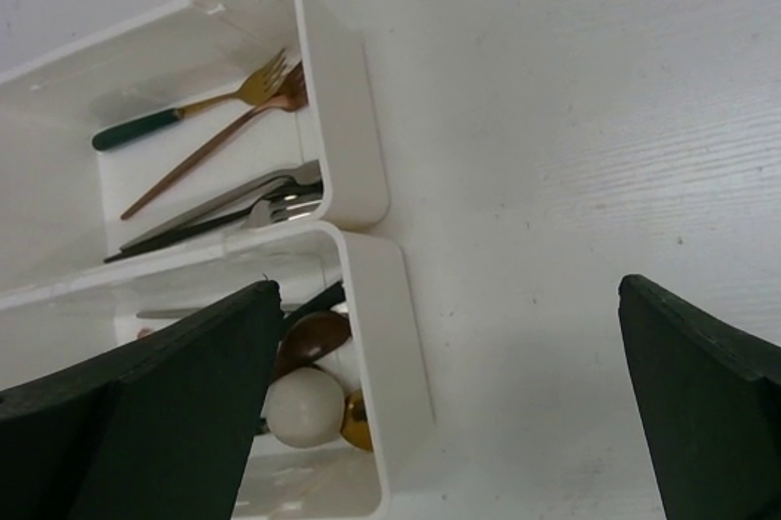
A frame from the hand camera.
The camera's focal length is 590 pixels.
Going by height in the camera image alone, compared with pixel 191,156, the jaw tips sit lower.
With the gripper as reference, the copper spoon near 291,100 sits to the left.
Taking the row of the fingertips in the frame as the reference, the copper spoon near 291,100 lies above it.
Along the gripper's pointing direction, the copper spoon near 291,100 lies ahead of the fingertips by 22.5 centimetres.
